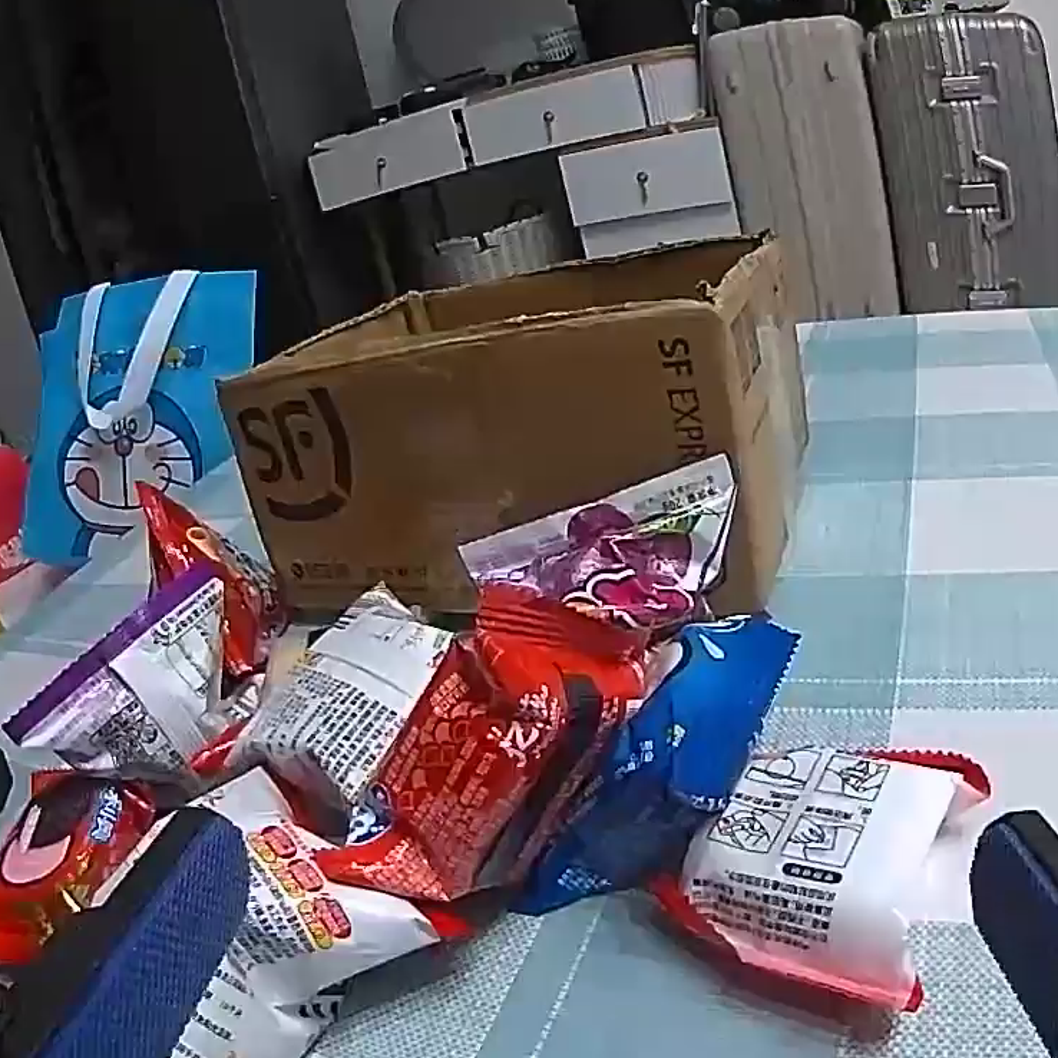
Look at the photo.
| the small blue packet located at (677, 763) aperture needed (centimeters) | 2.5 |
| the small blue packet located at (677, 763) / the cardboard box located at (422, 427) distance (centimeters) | 16.6 |
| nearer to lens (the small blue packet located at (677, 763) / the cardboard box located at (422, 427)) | small blue packet |
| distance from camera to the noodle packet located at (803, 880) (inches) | 6.4 |
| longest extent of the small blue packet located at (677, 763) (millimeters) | 77 |
